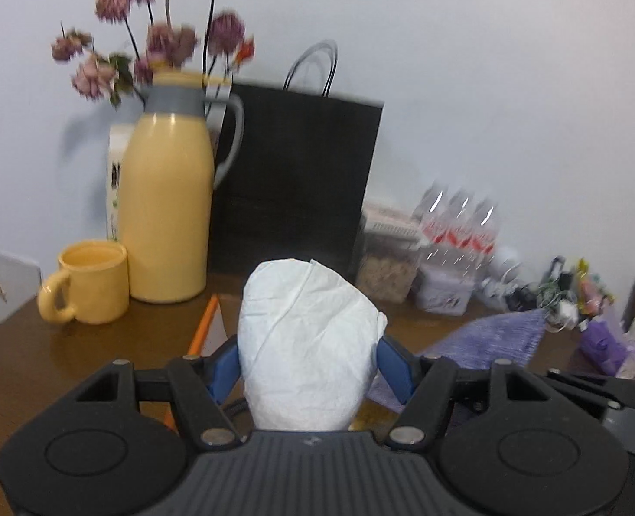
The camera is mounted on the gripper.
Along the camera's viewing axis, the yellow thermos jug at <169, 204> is 0.37 metres out.
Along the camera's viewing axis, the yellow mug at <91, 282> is 0.31 metres out.
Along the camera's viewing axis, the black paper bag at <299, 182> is 0.51 metres out.
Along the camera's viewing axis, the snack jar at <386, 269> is 0.54 metres out.
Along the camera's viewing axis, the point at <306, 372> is 0.13 metres out.
